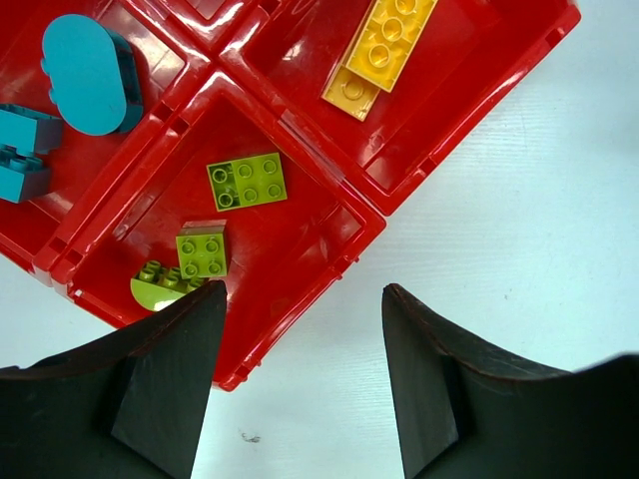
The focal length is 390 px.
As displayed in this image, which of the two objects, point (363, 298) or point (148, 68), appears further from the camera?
point (363, 298)

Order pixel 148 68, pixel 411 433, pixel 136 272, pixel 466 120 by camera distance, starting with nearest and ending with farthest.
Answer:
pixel 411 433 < pixel 466 120 < pixel 148 68 < pixel 136 272

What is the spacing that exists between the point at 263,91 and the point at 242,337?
15.1 cm

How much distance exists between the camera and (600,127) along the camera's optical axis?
29.2cm

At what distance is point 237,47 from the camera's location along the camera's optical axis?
0.587 feet

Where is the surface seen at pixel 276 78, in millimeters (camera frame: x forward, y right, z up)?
(255, -26, 110)

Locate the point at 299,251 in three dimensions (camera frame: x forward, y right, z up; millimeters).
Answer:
(274, -12, -4)

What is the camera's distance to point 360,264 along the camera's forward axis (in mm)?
304

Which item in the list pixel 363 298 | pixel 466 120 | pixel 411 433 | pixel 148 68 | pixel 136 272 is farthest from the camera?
pixel 363 298

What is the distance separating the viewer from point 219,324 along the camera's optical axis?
0.463 feet

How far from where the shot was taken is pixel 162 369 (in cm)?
9.0

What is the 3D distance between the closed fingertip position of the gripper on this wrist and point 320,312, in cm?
16.7

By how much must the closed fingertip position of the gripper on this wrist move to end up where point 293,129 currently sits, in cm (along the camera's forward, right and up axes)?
(4.3, -0.6, 7.4)

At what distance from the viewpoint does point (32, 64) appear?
239 mm

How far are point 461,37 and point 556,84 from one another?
0.270 feet

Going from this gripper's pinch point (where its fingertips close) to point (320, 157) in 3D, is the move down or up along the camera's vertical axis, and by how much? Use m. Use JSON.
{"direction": "up", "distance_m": 0.062}

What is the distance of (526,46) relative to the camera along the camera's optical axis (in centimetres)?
20.0

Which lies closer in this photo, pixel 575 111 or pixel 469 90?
pixel 469 90

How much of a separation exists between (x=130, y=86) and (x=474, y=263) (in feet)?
0.905

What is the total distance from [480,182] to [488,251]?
5.8cm

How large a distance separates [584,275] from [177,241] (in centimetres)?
33.0

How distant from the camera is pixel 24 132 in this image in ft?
0.728

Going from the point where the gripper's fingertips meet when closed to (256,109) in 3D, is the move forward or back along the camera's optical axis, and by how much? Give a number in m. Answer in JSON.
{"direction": "forward", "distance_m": 0.038}

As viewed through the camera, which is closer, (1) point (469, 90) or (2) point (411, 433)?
(2) point (411, 433)

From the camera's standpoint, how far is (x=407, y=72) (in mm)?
262

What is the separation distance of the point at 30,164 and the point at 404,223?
25.4 cm

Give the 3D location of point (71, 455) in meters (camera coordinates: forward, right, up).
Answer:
(0.062, -0.039, -0.034)
